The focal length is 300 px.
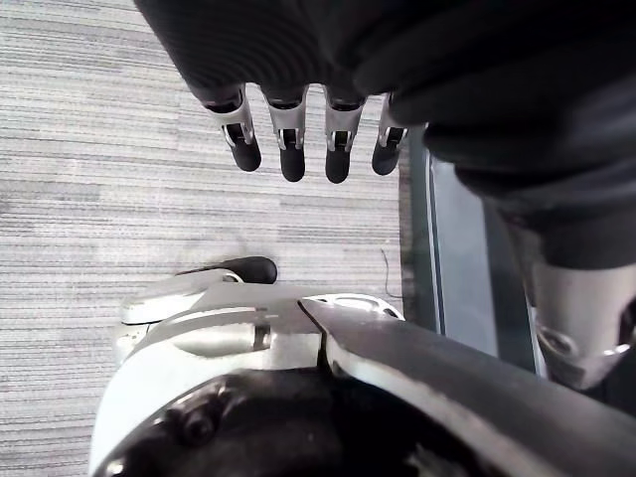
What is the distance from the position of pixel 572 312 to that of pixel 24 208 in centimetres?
71.9

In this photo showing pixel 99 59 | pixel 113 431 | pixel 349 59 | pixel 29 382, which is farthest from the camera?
pixel 99 59

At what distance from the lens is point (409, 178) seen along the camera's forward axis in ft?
2.13

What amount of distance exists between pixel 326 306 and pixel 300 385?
4.0cm

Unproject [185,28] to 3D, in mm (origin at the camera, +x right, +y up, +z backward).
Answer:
(-31, 48, -66)

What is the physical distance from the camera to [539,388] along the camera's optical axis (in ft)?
0.22

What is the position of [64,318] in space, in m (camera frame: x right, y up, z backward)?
(-0.435, -0.119, -0.495)

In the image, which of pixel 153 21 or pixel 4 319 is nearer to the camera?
pixel 153 21

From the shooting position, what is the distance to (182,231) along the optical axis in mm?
553

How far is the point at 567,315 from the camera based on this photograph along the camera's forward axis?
8.1 centimetres

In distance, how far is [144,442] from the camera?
7.0 centimetres

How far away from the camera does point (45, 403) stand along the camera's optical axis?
0.47 metres

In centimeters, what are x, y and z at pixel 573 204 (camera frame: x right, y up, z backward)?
(4.9, 0.8, -6.0)

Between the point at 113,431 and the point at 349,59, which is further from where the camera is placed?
the point at 113,431

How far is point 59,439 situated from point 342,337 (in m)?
0.64

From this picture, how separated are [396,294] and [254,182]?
366mm

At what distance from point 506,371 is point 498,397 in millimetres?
12

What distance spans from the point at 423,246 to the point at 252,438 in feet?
1.70

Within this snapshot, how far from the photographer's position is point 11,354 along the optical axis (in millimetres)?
470

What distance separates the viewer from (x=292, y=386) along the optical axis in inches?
3.28

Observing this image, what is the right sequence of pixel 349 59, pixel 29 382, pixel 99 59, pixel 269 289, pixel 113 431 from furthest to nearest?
pixel 99 59
pixel 29 382
pixel 269 289
pixel 113 431
pixel 349 59

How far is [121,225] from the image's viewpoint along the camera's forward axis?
1.748ft

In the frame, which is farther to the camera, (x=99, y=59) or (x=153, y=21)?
(x=99, y=59)
